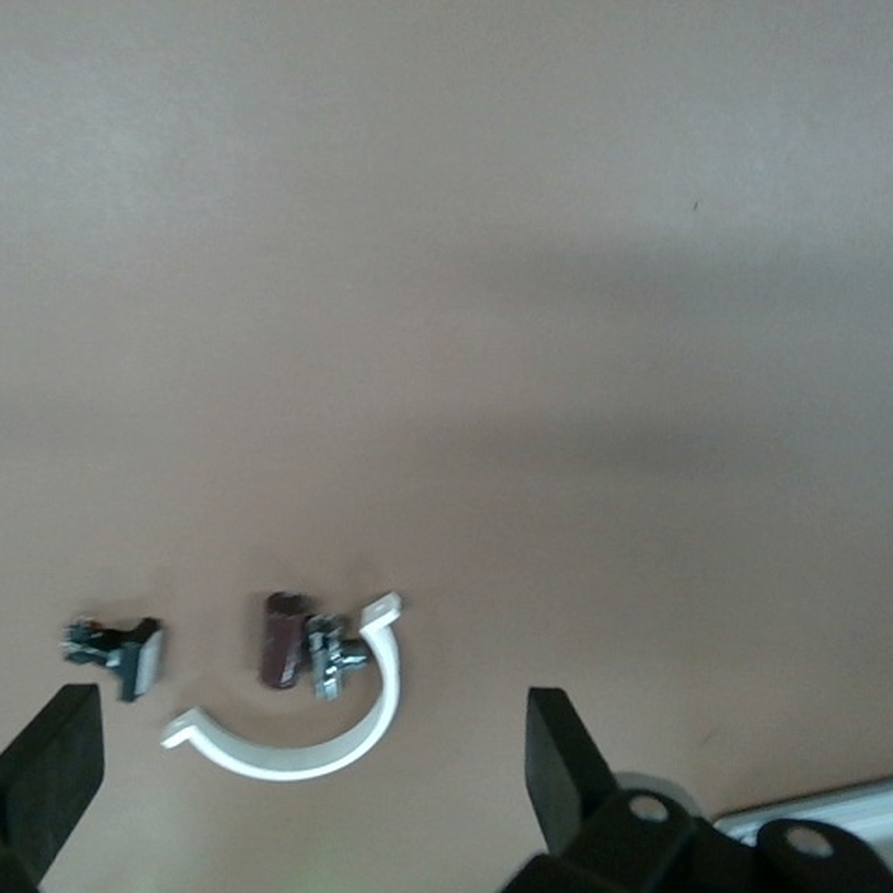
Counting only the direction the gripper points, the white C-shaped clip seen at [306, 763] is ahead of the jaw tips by 13.8 in.
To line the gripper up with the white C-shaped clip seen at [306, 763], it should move 1.2 in to the left and 7.8 in down.
